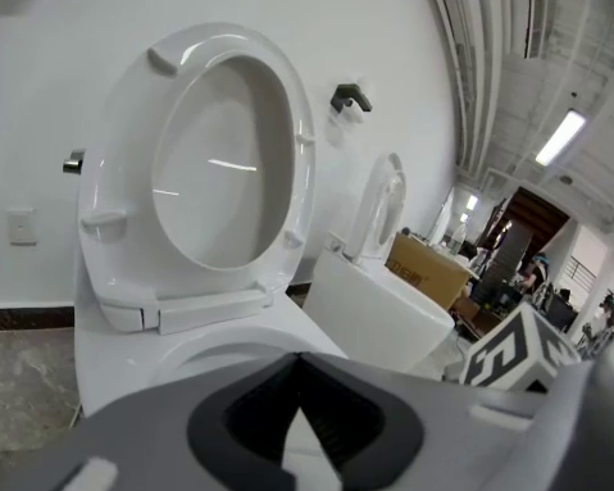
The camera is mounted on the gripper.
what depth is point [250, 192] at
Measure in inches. about 12.9 in
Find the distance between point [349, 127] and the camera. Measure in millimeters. about 868 mm
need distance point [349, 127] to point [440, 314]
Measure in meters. about 0.942 m
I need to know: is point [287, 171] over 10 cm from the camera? yep
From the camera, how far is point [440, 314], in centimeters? about 71.1 cm
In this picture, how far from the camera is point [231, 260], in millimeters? about 311 mm
